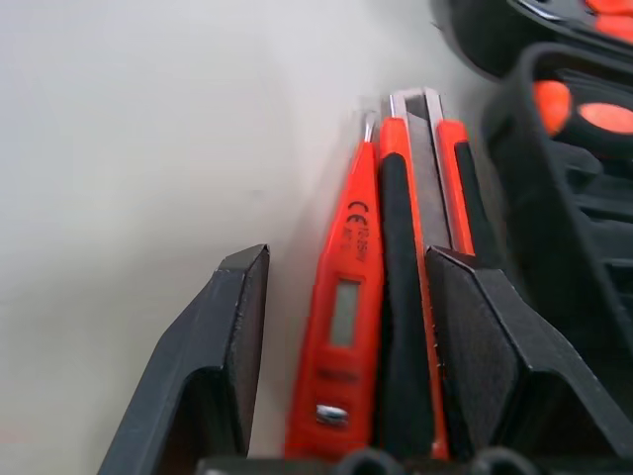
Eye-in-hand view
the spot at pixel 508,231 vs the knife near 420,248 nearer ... the knife near 420,248
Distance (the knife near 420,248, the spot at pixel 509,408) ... 2 inches
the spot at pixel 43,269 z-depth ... 4 inches
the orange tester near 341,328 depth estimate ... 4 inches
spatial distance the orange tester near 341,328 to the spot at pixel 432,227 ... 2 inches
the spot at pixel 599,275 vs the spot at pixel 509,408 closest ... the spot at pixel 509,408
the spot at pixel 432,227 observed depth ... 5 inches
